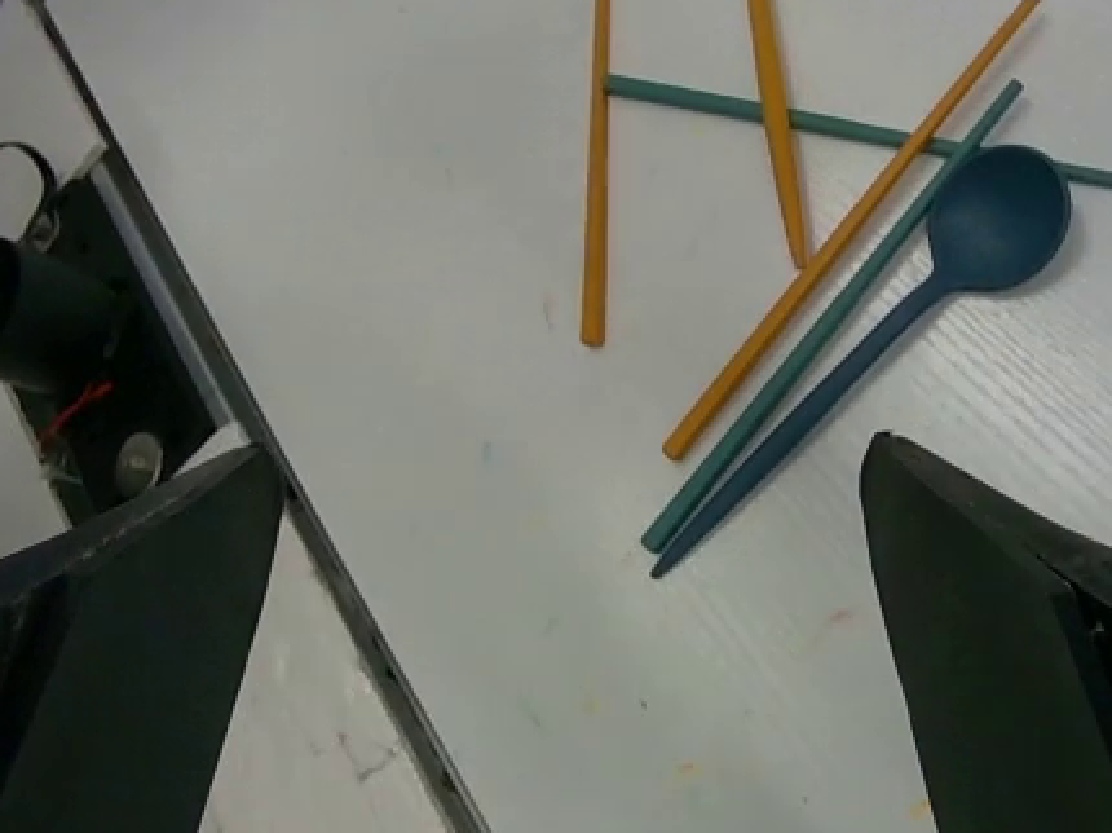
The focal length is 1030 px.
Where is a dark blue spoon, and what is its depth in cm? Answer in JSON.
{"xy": [999, 218], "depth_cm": 30.1}
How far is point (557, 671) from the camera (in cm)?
33.8
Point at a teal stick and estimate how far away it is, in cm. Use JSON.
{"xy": [839, 311], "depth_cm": 32.2}
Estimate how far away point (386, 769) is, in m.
0.357
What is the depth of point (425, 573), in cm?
37.4
